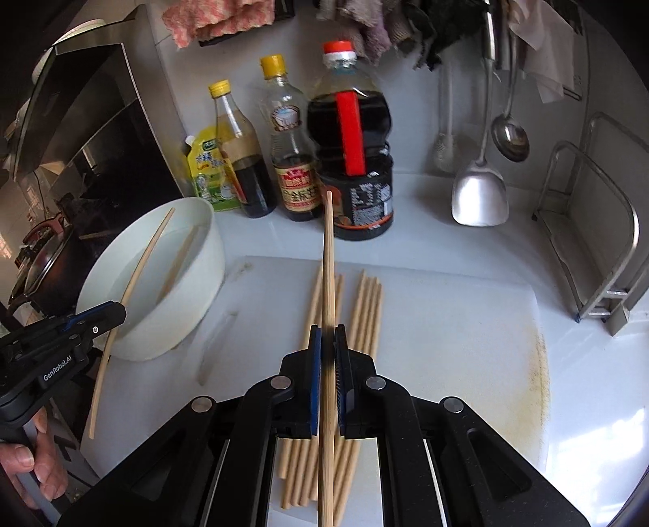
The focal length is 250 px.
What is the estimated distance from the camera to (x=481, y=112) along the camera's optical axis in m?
0.258

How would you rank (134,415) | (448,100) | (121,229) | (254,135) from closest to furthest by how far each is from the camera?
(134,415) → (448,100) → (254,135) → (121,229)

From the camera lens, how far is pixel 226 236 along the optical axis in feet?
1.326

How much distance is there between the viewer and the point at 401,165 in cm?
37.0

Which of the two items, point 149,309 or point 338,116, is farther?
point 149,309

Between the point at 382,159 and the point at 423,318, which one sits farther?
the point at 382,159

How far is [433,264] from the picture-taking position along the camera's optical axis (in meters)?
0.294

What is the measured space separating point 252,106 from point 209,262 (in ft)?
0.912

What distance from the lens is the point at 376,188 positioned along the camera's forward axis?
280 mm

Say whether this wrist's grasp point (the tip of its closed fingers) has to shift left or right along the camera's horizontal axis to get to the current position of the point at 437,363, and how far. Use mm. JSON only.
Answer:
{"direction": "right", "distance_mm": 101}

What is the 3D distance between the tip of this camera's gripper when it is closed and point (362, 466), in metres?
0.121

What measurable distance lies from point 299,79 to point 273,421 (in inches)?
16.30

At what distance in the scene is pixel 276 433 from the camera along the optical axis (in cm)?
6.2

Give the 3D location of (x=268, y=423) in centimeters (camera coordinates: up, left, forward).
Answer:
(-3.9, 1.5, 5.8)

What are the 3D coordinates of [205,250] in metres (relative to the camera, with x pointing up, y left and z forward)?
(0.030, 0.138, 0.261)

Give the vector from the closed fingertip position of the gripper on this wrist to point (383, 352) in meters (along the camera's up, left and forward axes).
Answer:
(-0.033, -0.052, 0.090)

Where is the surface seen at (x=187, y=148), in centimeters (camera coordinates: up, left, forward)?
(26.2, 28.3, 40.5)

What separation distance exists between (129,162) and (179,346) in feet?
1.343

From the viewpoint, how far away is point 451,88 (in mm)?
246

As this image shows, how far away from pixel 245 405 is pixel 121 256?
0.479 metres

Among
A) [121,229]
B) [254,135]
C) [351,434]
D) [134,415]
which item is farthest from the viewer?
[121,229]

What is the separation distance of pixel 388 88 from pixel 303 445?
440mm

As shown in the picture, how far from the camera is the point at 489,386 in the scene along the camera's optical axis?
0.175 m

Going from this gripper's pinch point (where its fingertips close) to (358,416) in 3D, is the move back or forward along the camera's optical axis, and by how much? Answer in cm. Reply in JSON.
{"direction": "back", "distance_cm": 6.4}

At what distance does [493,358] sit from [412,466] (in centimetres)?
20.7

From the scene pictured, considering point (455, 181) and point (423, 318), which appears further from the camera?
point (455, 181)

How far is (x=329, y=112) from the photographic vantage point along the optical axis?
227 mm
